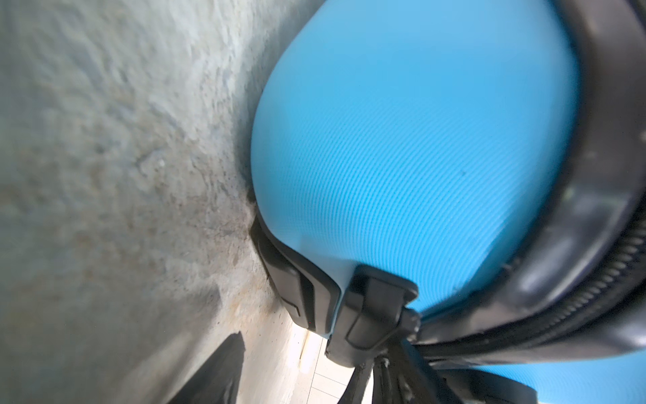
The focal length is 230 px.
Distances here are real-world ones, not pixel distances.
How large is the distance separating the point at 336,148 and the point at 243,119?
40 mm

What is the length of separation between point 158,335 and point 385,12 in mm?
107

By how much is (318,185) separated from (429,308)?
53 mm

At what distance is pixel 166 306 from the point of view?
0.216ft

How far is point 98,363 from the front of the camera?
50 mm

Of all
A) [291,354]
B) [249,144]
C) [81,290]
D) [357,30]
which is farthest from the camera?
[291,354]

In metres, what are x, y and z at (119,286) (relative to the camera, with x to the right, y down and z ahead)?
(-0.044, 0.016, 0.051)

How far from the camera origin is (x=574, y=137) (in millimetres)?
53

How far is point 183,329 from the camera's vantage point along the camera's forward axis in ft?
0.25

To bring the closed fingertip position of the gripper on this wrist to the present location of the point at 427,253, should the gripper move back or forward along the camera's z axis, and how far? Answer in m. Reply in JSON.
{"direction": "back", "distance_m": 0.029}

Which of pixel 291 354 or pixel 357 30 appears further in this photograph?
pixel 291 354

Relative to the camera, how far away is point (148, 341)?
6.2 centimetres

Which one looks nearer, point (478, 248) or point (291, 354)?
point (478, 248)

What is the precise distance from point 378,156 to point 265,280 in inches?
4.39

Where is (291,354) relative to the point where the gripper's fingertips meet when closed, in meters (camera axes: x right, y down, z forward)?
(-0.033, 0.149, 0.251)

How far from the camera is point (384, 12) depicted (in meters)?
0.06

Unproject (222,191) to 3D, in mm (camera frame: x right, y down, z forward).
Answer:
(-32, -7, 80)

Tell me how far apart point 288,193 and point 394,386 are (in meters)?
0.08

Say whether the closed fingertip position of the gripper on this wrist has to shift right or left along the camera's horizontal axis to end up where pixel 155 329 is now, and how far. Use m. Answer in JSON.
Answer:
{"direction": "left", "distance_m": 0.044}

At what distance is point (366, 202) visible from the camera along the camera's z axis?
6.5 cm

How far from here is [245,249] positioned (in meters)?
0.11

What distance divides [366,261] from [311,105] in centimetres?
4.8

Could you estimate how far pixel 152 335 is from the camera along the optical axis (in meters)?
0.06

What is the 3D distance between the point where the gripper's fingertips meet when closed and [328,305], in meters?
0.02

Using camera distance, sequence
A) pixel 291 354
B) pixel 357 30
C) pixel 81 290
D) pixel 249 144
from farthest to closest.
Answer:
pixel 291 354 → pixel 249 144 → pixel 357 30 → pixel 81 290

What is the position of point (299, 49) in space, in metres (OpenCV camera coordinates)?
(-0.004, -0.048, 0.071)

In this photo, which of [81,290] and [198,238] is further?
[198,238]
